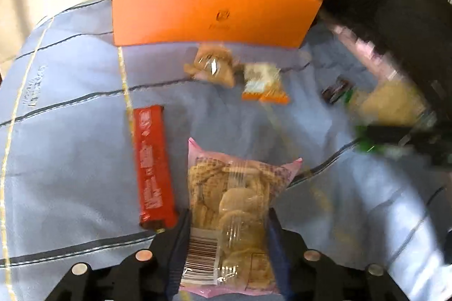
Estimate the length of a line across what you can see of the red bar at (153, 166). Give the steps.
Physical span: about 2.7 cm
Endpoints: (135, 169), (169, 165)
Span in the image = sqrt((169 - 135)^2 + (169 - 165)^2) = 34 px
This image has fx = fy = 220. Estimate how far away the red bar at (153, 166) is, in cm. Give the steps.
Depth = focal length * physical span / span in the image = 220 * 2.7 / 34 = 17.5 cm
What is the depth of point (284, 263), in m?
0.075
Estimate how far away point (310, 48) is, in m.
0.391
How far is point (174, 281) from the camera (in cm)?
7.2
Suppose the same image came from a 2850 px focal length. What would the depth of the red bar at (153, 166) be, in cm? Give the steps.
Depth = focal length * physical span / span in the image = 2850 * 2.7 / 34 = 226.3 cm
